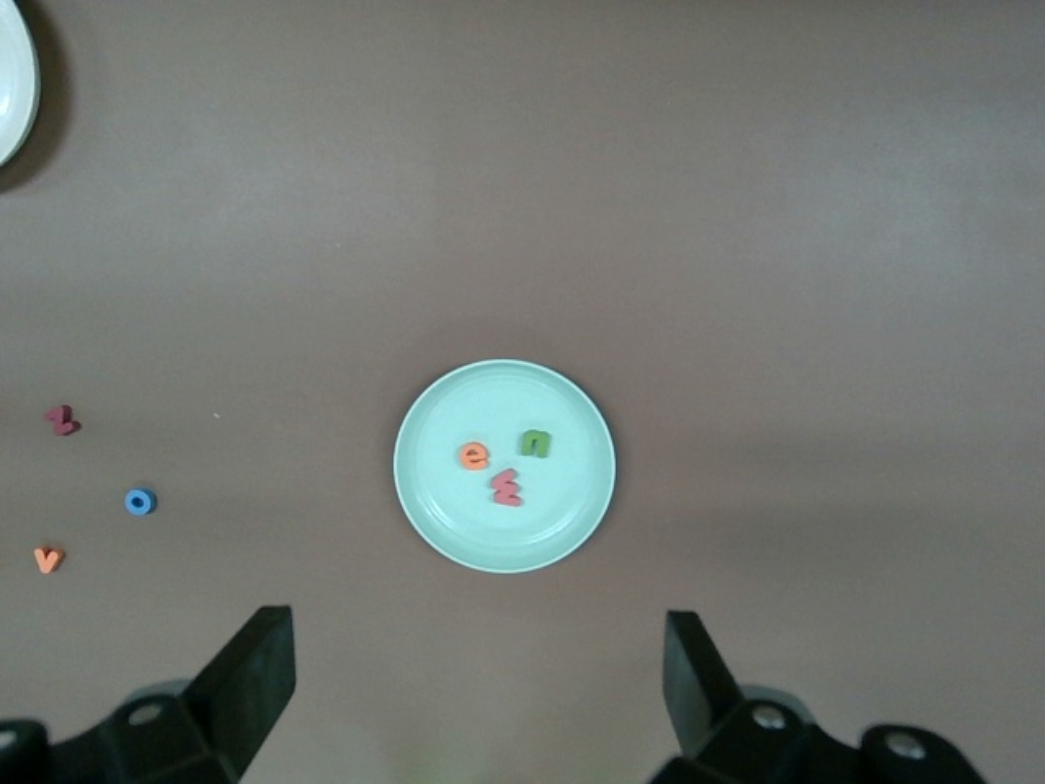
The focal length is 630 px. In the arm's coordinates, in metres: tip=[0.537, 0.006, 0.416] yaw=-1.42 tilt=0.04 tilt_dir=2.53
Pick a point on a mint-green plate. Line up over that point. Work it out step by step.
Mint-green plate: pixel (492, 400)
Spot straight below the gripper: (524, 393)
Offset right in the picture ≈ -0.029 m
Offset up in the picture ≈ -0.007 m
Picture right, in the arm's axes = (cos(yaw), sin(yaw)) = (cos(-1.42), sin(-1.42)) = (0.150, -0.989)
Picture up, in the arm's axes = (-sin(yaw), cos(yaw)) = (0.989, 0.150)
Move = offset right × picture right + offset up × picture up = -0.029 × (0.150, -0.989) + (-0.007) × (0.989, 0.150) = (-0.011, 0.028) m
New position = tip + move = (0.537, 0.006) + (-0.011, 0.028) = (0.526, 0.034) m
Distance to move = √((-0.011)² + 0.028²) = 0.030 m
Lined up before moving (within 0.02 m)? 0.030 ≥ 0.02, so no
